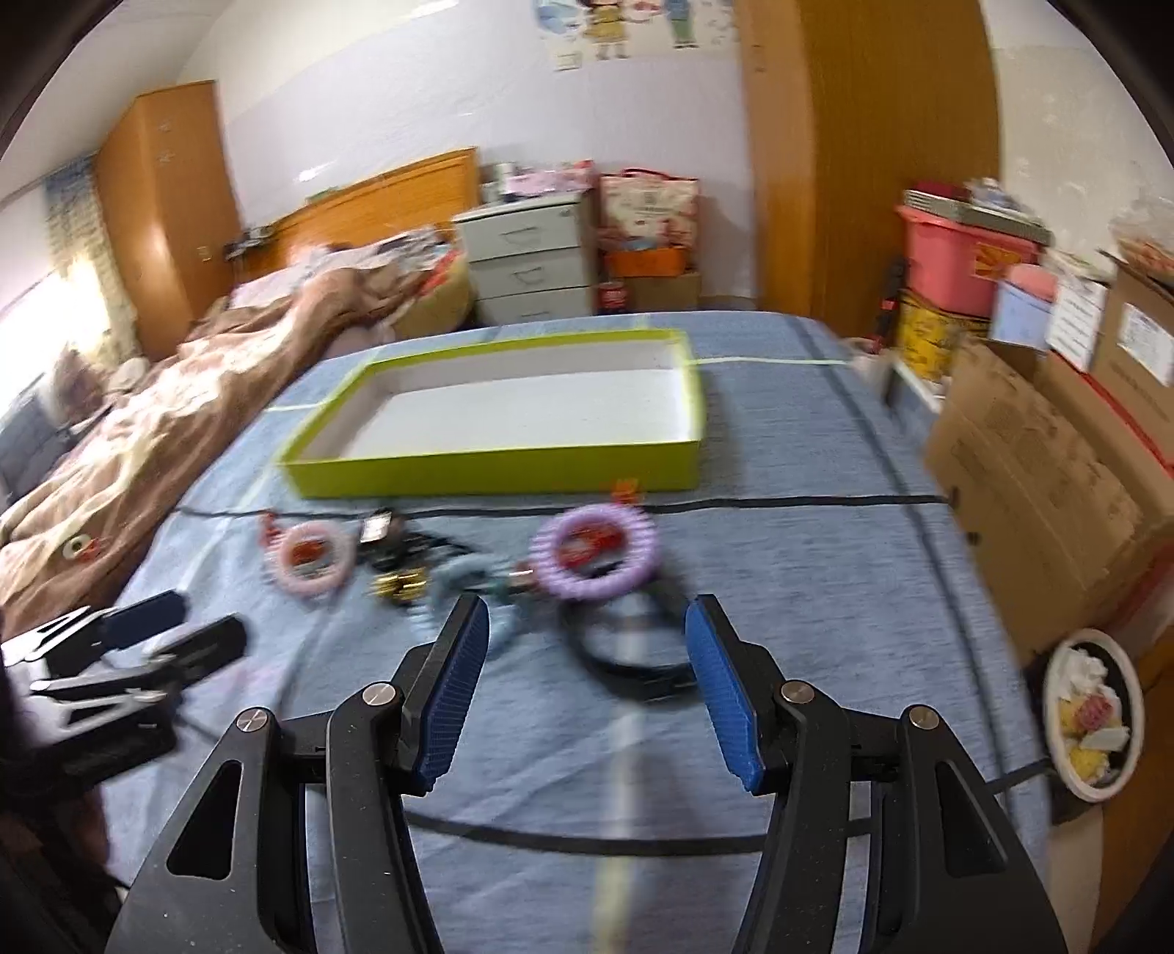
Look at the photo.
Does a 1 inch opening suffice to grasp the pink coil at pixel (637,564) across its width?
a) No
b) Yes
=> a) No
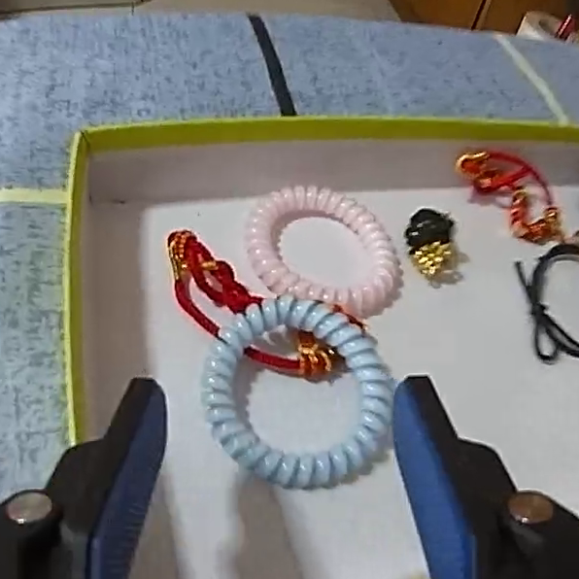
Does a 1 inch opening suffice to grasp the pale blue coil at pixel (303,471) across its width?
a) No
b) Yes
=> a) No
